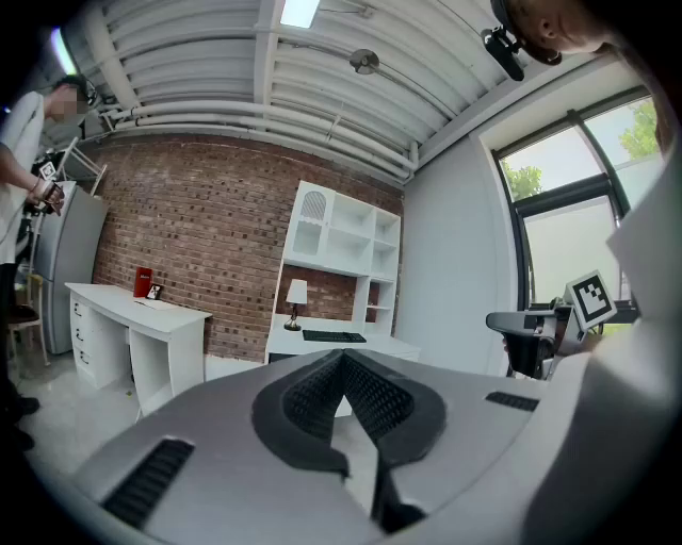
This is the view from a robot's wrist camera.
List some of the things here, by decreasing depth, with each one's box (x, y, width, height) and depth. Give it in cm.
- white shelf hutch: [283, 181, 118, 154], 131.3 cm
- white table lamp: [285, 279, 22, 52], 116.0 cm
- black keyboard: [303, 330, 64, 13], 103.3 cm

